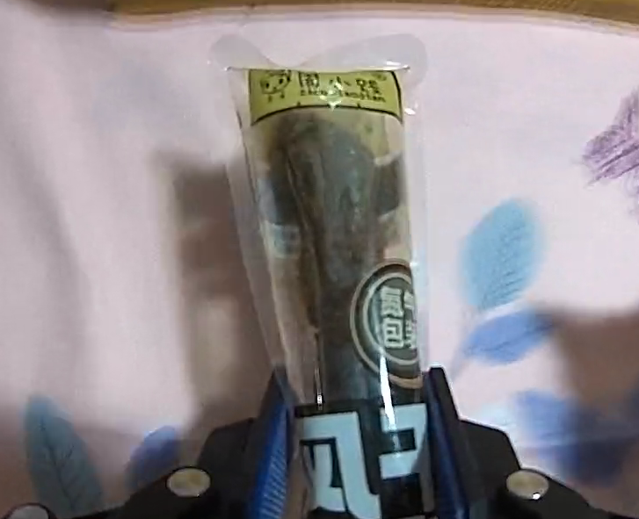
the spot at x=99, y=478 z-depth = 5.8 in
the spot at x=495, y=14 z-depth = 9.2 in
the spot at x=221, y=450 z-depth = 3.8 in
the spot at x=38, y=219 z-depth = 6.9 in
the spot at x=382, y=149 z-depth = 4.9 in
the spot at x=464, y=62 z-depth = 8.7 in
